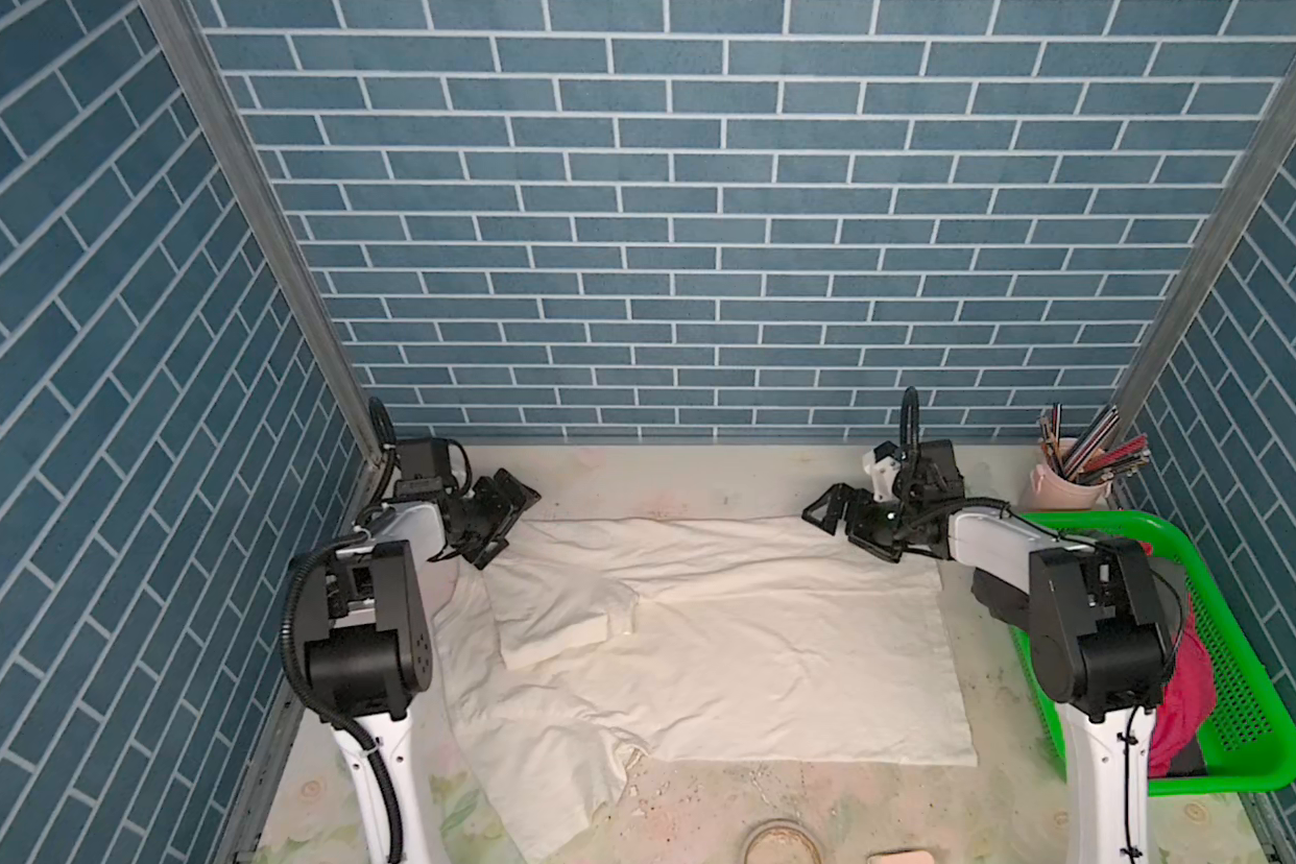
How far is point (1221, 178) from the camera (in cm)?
94.1
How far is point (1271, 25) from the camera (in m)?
0.81
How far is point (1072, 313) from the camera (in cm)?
109.1
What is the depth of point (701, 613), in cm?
103.2
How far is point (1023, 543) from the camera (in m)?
0.70
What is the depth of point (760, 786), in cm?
88.3
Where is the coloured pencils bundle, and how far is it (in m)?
(1093, 451), 1.071 m
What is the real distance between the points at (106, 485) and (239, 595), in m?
0.23
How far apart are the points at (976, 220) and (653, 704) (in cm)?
73.4
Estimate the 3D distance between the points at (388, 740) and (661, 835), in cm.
35.7
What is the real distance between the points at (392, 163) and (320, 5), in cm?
16.6
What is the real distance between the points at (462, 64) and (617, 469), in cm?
58.1
